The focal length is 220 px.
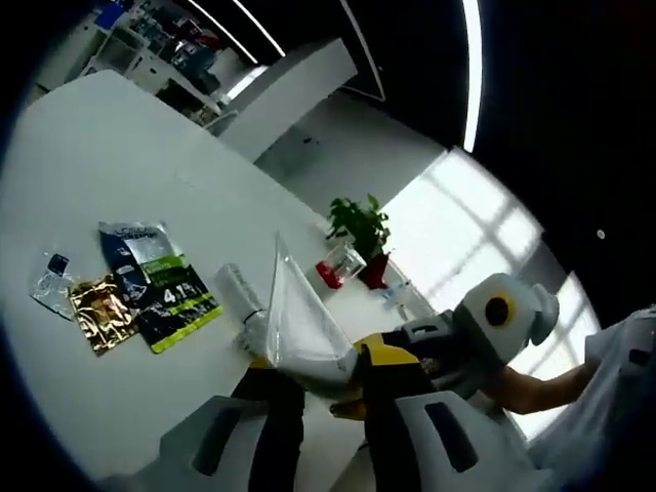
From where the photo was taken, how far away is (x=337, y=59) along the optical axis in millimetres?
2217

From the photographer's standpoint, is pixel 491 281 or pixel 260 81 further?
pixel 260 81

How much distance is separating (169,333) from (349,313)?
51.0 centimetres

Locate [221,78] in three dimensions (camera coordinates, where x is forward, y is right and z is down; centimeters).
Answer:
(342.4, -257.0, -391.5)

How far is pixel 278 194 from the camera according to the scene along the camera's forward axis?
1.072 meters

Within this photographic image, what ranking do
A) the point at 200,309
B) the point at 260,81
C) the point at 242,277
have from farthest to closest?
the point at 260,81 > the point at 242,277 > the point at 200,309

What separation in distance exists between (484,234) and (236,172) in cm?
262.6

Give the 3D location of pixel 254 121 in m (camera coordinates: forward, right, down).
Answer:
(2.401, -1.022, -1.648)

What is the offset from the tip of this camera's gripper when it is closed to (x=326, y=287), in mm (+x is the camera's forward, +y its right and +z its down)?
(136, -4, 1)

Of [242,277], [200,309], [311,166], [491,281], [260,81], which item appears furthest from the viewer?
[311,166]

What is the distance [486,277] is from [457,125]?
2.049 m

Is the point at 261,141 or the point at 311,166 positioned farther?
the point at 311,166

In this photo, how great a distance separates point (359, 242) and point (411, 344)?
36.34 inches

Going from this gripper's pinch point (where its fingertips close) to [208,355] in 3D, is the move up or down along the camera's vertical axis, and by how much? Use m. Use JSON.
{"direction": "down", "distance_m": 0.063}

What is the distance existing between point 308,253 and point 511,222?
268.9 centimetres

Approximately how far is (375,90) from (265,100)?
180.5 centimetres

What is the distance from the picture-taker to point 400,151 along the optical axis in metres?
2.719

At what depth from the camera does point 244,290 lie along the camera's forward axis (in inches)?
10.57

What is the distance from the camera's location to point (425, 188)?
251.9cm

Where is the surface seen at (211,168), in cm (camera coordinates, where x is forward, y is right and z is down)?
(55.4, -36.4, -23.3)

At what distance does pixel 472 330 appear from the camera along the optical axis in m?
0.148

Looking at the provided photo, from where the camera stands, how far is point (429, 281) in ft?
7.603

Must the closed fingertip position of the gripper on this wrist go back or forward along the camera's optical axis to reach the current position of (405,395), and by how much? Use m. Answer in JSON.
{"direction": "back", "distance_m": 0.067}

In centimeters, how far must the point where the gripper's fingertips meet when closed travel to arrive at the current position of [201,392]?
14.2

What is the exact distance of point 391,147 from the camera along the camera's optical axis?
2776mm

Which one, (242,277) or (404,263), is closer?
(242,277)

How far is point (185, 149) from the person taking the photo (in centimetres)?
47.5
